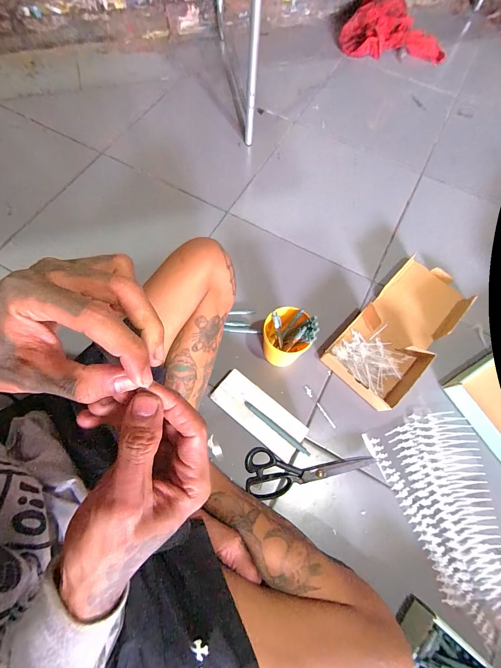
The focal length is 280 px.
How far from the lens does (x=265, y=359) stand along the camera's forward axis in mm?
589

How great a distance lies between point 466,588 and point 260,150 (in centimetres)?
104.7

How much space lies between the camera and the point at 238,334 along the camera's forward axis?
61.2 cm

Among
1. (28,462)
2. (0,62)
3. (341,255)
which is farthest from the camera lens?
(0,62)

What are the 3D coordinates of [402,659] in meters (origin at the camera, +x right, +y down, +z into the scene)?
(0.181, 0.388, 0.337)

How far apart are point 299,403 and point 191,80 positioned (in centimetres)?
95.4

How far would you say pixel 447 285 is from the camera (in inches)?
24.95

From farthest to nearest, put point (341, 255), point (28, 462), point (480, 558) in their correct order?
point (341, 255) > point (480, 558) > point (28, 462)

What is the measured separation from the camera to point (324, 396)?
1.881ft

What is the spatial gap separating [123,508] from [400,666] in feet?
1.40

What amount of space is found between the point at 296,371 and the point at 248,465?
20.2 cm

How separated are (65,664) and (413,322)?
68.9cm

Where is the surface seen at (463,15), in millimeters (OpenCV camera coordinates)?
(758, -1133, 1004)

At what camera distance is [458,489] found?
0.51 m

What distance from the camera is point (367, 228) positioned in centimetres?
67.8

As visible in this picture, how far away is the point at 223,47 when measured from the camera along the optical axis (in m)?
0.93

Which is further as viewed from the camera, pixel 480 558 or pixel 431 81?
pixel 431 81

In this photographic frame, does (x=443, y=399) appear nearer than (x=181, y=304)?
No

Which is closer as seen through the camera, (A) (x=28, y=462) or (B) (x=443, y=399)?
(A) (x=28, y=462)

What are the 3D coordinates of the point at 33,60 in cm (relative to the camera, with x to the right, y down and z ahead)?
(-65.2, -82.1, 84.9)

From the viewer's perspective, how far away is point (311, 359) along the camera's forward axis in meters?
0.59

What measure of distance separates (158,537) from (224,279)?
366 millimetres

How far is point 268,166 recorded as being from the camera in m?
0.79
